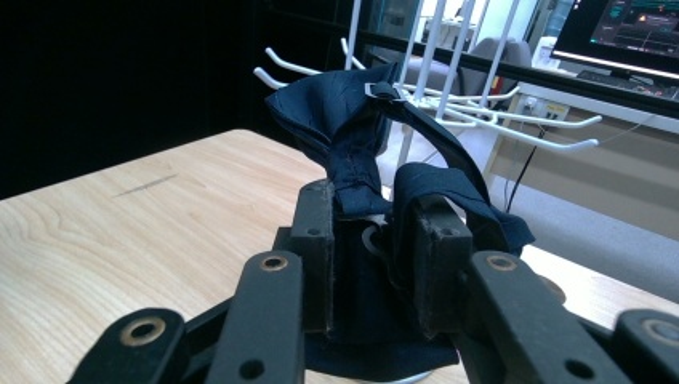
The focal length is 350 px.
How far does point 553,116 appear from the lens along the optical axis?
126.8 cm

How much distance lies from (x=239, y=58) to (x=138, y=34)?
41.7 cm

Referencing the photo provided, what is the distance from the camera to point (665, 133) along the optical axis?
114.1 centimetres

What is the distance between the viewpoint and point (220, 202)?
0.446m

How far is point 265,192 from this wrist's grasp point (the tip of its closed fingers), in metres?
0.385

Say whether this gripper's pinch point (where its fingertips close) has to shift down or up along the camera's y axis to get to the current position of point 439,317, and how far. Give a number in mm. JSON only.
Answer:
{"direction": "down", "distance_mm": 22}

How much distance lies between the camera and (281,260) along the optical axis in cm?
7.1

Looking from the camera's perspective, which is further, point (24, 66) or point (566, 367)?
point (24, 66)

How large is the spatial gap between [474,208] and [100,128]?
4.125ft

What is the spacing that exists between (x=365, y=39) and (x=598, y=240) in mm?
1619

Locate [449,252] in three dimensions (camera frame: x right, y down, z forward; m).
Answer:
(0.024, 0.013, 0.074)

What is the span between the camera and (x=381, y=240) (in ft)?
0.318

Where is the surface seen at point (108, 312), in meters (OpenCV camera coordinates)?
(-0.191, 0.101, 0.287)

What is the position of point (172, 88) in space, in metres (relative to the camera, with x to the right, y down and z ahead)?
(-0.586, -0.363, 1.220)

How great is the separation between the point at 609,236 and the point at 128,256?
89.26 inches

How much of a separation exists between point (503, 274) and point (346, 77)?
9.3 cm

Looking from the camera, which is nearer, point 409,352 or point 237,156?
point 409,352

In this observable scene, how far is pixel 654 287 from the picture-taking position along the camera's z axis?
60.99 inches

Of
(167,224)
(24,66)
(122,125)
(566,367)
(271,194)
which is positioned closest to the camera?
(566,367)

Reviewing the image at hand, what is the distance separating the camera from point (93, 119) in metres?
1.039

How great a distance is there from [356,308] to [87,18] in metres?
1.188

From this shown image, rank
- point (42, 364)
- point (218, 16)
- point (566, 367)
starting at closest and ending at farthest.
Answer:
point (566, 367), point (42, 364), point (218, 16)

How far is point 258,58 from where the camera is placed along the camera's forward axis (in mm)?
1380

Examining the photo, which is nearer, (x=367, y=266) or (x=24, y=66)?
(x=367, y=266)

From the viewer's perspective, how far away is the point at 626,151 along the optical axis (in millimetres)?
1213

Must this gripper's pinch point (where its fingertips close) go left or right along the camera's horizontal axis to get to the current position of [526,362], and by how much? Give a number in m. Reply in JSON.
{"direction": "right", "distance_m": 0.017}

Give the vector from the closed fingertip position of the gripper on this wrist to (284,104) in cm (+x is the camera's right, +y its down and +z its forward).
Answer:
(-2.8, -3.8, 1.2)
